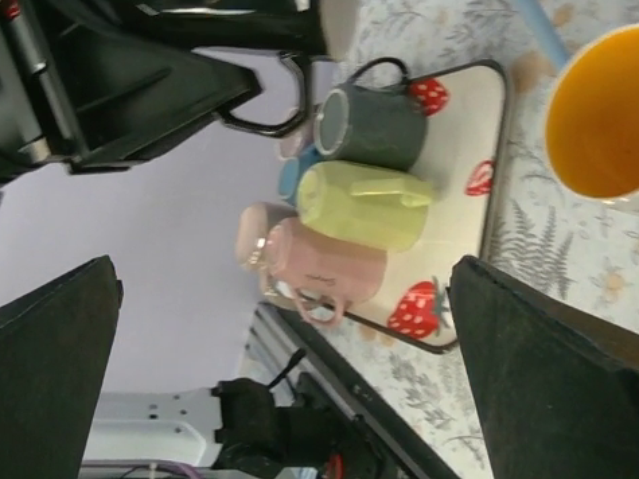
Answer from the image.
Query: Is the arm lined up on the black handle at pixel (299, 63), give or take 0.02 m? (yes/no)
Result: No.
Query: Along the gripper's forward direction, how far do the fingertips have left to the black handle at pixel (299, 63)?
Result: Approx. 12.5 cm.
